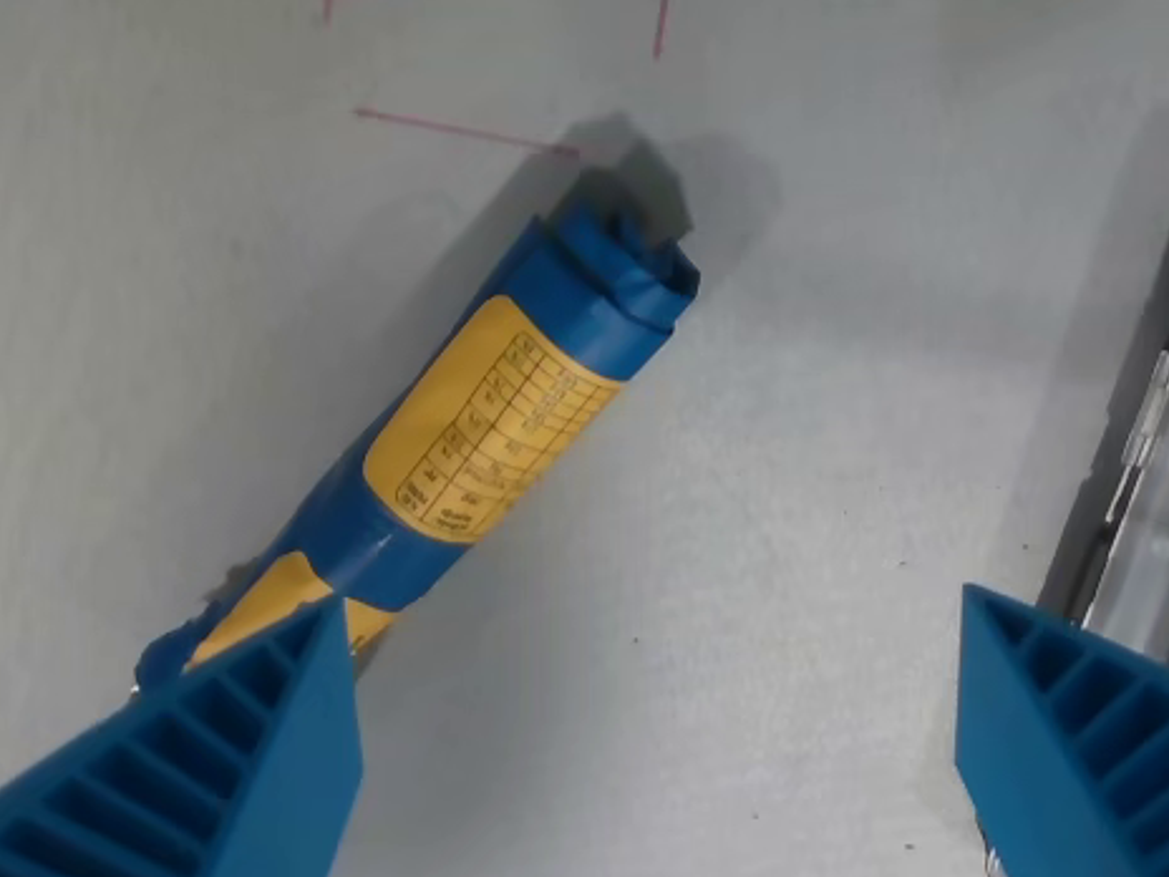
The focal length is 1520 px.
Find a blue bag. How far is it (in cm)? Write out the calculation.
Location: (477, 424)
Opposite edges: (371, 431), (486, 533)
Size in pixels = sqrt((486 - 371)^2 + (533 - 431)^2) = 154 px
Actual size ≈ 3.1 cm
Depth = focal length * actual size / size in pixels = 1520 * 3.1 / 154 = 30.6 cm
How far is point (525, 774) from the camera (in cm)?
38.0
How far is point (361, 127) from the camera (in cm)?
31.0
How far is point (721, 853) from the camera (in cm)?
39.1
